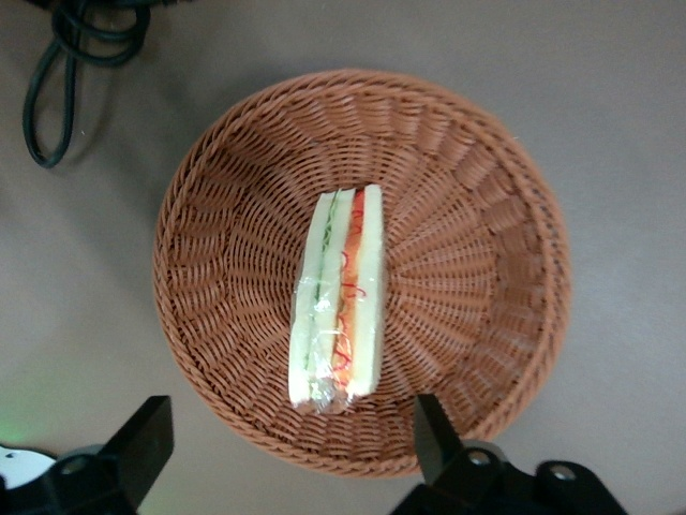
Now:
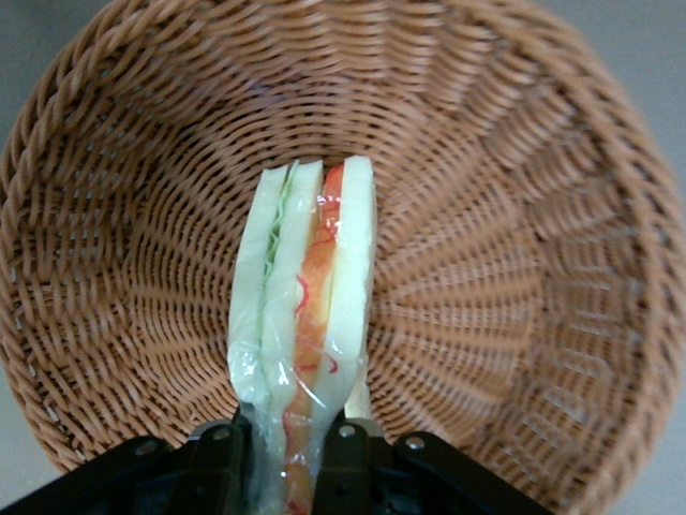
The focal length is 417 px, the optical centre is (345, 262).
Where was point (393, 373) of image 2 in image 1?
[400, 322]
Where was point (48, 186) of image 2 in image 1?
[190, 206]
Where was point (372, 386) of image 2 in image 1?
[386, 331]
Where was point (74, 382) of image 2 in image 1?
[198, 329]
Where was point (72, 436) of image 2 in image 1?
[198, 362]
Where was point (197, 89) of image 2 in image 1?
[276, 145]
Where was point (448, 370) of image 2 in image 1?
[435, 319]
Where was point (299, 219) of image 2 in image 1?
[341, 223]
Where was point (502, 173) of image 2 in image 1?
[466, 192]
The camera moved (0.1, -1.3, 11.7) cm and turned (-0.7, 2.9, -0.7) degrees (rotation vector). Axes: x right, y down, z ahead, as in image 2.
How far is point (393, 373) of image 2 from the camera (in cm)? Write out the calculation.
Same point in image 1: (400, 322)
Lens distortion: small
Corrected for the turn = (400, 322) rotated by (0.7, -2.9, 0.7) degrees = (378, 317)
Disparity in y = 317 - 373 = -56 px
Pixels from centre = 317 - 262 = 55 px
Depth = (focal length * move down - pixels from centre * move ahead) / disparity = (417 * (-1.3) - 55 * 11.7) / (-56) = (-542.1 - 643.5) / (-56) = -1185.6 / (-56) = 21.2 cm
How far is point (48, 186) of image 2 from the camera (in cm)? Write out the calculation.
Same point in image 1: (190, 206)
Lens distortion: small
Corrected for the turn = (190, 206) rotated by (0.7, -2.9, 0.7) degrees = (166, 198)
Disparity in x = 166 - 48 = 118 px
Pixels from centre = 166 - 345 = -179 px
Depth = (focal length * move right - pixels from centre * move ahead) / disparity = (417 * 0.1 - (-179) * 11.7) / 118 = (41.7 - (-2094.3)) / 118 = 2136 / 118 = 18.1 cm
